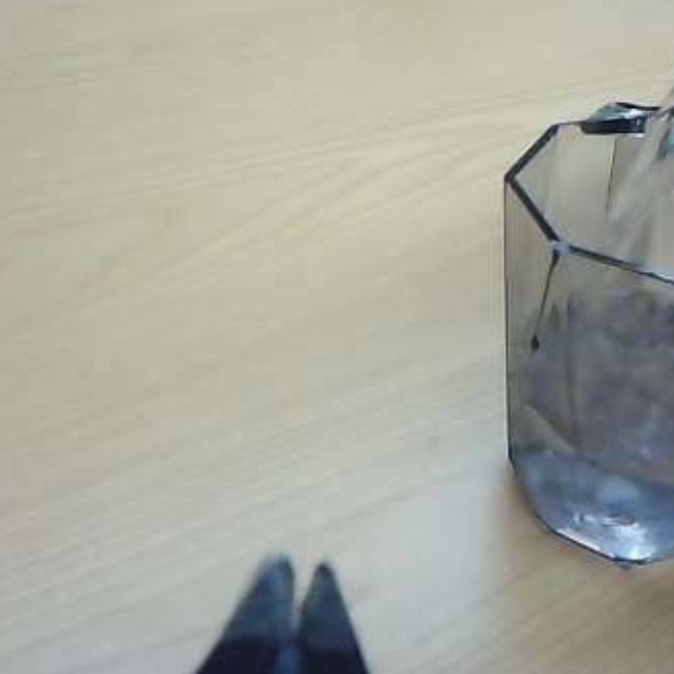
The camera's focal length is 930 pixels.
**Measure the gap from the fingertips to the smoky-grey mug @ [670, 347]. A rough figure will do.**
14cm

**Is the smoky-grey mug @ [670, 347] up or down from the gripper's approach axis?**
down

